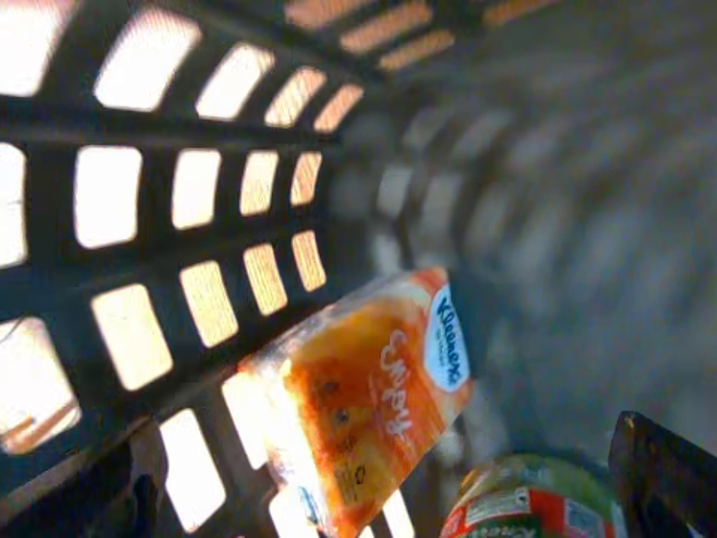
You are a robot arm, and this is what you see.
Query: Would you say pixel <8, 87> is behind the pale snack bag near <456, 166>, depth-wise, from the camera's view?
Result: I can't answer that: there isn't a pale snack bag in the photo.
